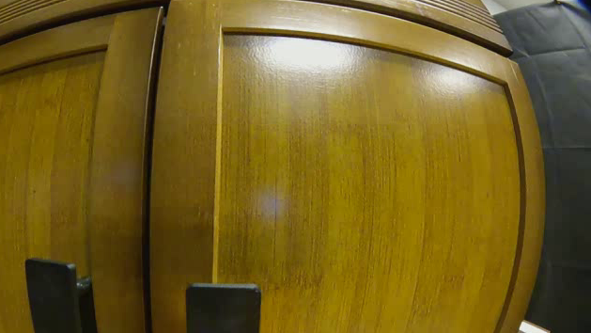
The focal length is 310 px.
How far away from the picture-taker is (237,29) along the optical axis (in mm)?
156

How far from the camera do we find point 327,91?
16.3cm

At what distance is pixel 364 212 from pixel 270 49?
0.369 feet

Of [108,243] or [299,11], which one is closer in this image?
[108,243]

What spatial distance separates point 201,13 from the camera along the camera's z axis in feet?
0.51

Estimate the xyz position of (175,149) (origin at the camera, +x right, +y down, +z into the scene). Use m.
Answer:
(-0.058, -0.011, 0.139)

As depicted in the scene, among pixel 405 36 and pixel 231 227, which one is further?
pixel 405 36

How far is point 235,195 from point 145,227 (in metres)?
0.05

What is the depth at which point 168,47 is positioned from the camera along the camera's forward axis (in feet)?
0.48

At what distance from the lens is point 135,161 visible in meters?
0.14

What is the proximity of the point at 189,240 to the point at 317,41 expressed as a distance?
0.14m

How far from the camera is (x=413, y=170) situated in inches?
6.53

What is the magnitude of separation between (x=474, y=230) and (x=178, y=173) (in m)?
0.18

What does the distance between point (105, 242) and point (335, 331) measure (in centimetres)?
14.2

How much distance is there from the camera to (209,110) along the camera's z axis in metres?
0.14

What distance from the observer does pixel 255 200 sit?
14.7cm

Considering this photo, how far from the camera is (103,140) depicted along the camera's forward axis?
0.468ft

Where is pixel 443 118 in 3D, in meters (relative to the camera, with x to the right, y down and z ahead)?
(0.096, -0.038, 0.175)

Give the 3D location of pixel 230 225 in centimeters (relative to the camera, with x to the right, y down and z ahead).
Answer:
(-3.1, 3.3, 14.2)

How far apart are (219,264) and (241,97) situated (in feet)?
0.32
